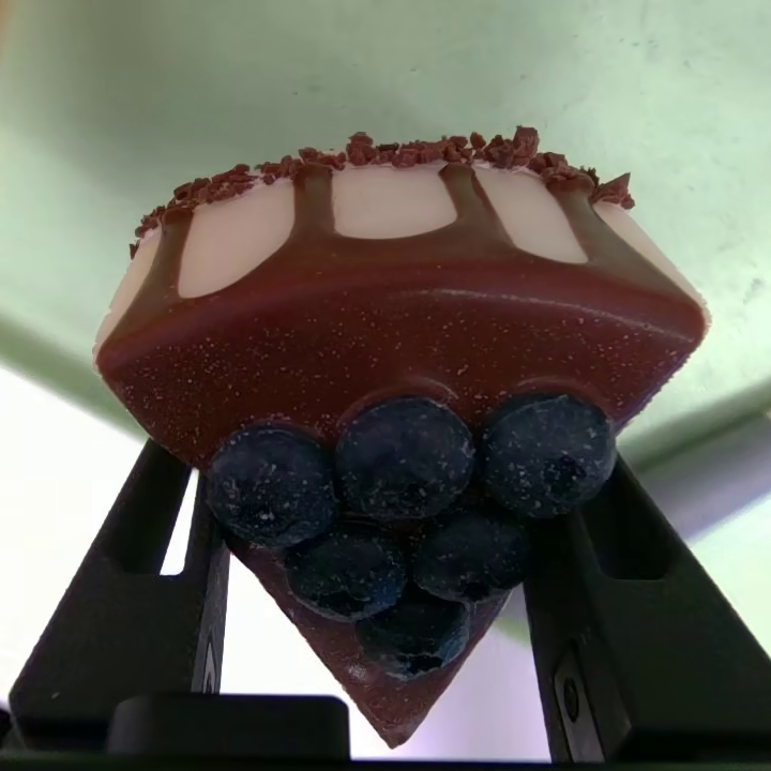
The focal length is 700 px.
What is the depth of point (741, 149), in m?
0.156
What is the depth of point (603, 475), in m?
0.086
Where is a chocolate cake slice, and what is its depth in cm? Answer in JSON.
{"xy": [405, 314], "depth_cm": 7.9}
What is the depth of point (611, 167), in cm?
15.9
